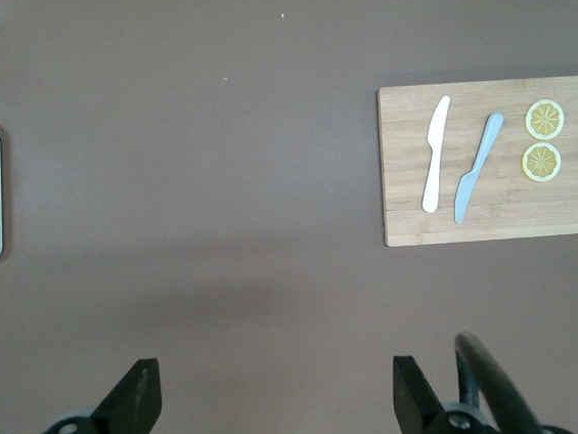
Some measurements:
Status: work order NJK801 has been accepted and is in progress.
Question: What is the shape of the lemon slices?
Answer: Round.

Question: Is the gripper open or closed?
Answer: It is open.

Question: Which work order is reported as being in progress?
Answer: The work order in progress is NJK801.

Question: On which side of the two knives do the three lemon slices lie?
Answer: There are only two slices, on the right.

Question: From the viewpoint of this shot, is the spot at (293,146) under 100cm away? Yes or no?
Answer: Yes

